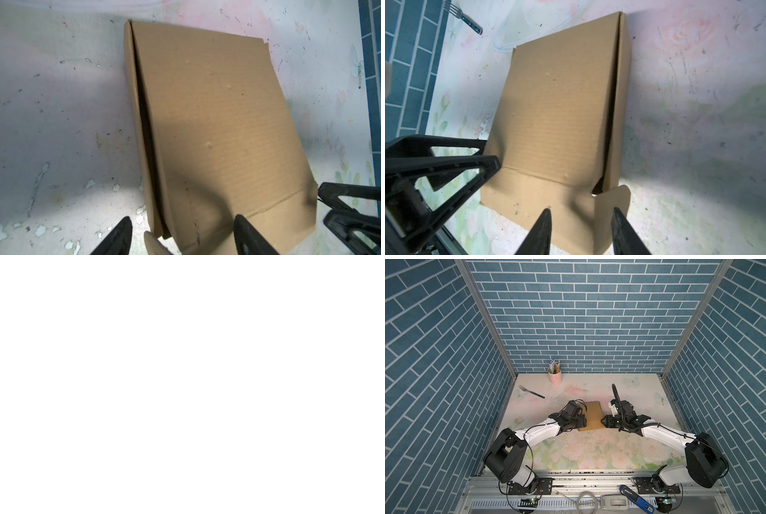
How far ahead, along the approach direction, is the paper box at pixel <215, 121> from the gripper fingers? I need it in centimetres. -> 4.6
The paper box at pixel <215, 121>, left or right of the fingertips, and how much? I need it in centimetres. Positive means left. -> -2.8
wrist view, how much up or down to line the jaws with the paper box at pixel <215, 121>? I need it in centimetres. Positive means up. -> 4.8
